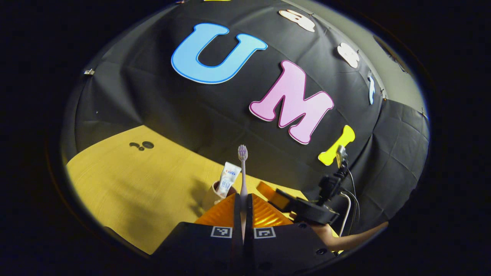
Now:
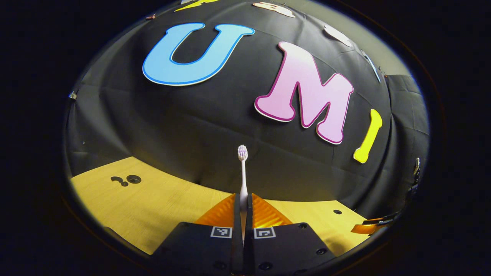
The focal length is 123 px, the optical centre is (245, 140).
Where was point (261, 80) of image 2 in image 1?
[259, 88]
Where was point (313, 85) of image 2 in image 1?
[296, 99]
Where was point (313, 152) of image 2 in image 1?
[283, 145]
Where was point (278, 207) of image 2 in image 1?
[250, 180]
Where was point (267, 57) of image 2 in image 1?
[269, 71]
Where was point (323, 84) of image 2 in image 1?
[304, 99]
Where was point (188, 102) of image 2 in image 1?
[205, 95]
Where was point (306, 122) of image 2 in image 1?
[281, 124]
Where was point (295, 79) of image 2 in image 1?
[283, 93]
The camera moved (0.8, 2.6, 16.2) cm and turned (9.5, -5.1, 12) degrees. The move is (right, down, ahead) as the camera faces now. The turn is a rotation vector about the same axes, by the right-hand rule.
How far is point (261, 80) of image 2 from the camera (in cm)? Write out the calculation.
Match in image 1: (259, 88)
Lens distortion: too large to triangulate
Depth by eye ≈ 28.2 cm
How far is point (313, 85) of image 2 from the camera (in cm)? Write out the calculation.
Match in image 1: (296, 99)
Lens distortion: too large to triangulate
Depth by eye ≈ 29.3 cm
